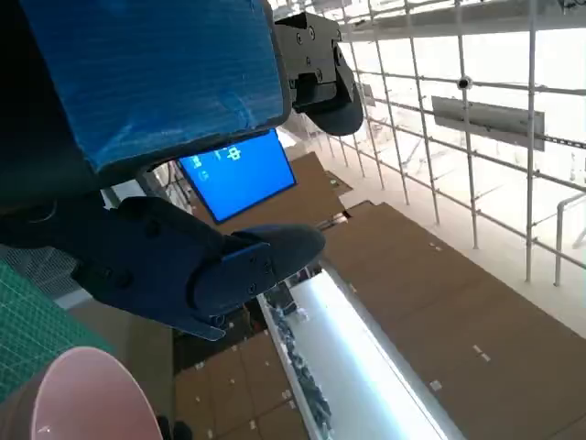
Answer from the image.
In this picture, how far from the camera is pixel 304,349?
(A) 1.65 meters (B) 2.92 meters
B
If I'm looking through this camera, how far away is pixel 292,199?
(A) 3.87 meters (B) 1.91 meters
A
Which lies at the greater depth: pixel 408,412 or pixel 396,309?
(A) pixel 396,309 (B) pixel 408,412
A
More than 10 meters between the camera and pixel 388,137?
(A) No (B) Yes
A
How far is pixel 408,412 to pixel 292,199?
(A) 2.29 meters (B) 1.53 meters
A
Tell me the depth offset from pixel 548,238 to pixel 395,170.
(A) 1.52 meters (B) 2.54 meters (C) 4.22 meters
A
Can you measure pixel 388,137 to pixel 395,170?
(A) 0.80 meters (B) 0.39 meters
B
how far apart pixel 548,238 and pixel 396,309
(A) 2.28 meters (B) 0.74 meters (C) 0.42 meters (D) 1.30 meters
D
